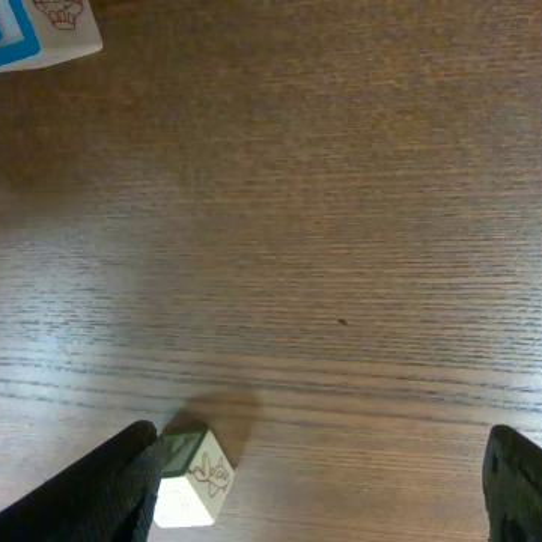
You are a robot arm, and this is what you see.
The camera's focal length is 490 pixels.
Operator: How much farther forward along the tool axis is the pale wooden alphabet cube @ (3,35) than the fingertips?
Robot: 7.3 cm
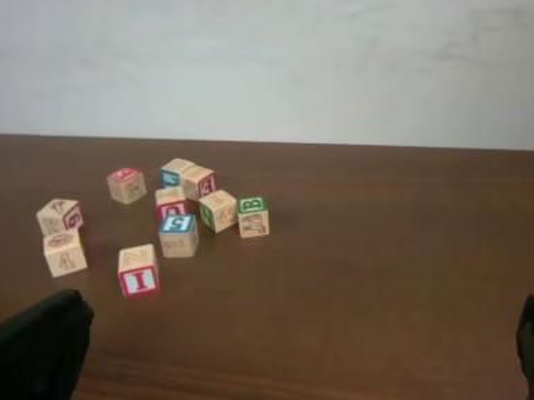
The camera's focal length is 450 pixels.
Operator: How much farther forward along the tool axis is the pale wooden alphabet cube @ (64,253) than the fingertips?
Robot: 26.2 cm
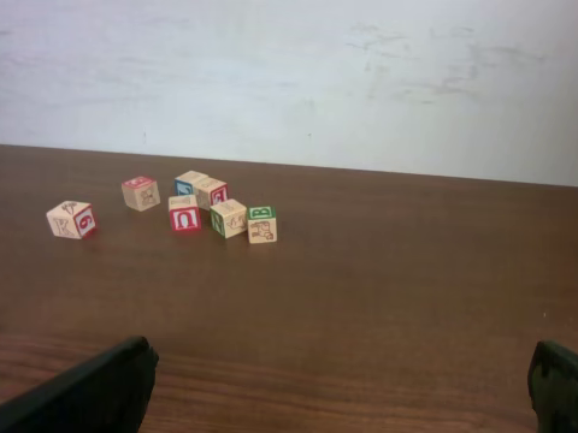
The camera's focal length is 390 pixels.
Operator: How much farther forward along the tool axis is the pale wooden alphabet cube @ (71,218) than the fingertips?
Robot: 29.4 cm
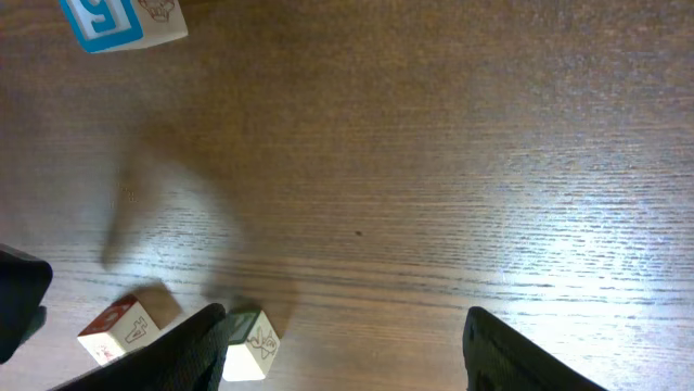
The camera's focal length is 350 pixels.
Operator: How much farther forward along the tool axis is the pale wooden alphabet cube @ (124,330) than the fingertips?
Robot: 10.0 cm
